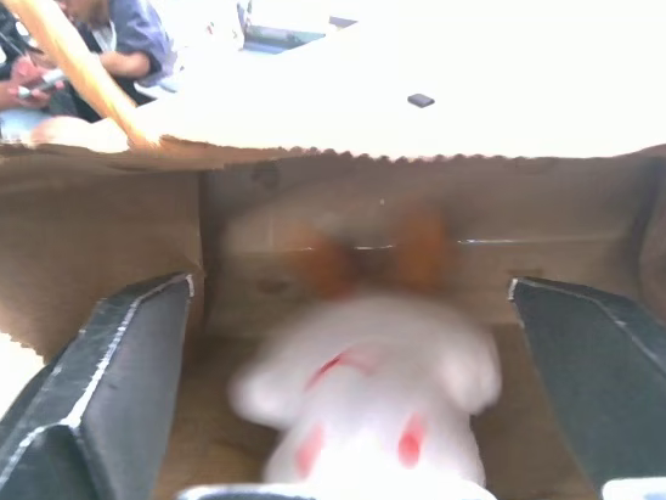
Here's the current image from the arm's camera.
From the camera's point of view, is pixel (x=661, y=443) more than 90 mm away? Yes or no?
No.
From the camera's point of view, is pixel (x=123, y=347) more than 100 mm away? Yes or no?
No.
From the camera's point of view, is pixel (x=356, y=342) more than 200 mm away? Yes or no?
No.
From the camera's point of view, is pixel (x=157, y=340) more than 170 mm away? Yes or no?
No.
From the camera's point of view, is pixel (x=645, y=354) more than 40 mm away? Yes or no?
Yes.
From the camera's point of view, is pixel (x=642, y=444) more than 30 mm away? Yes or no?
Yes.
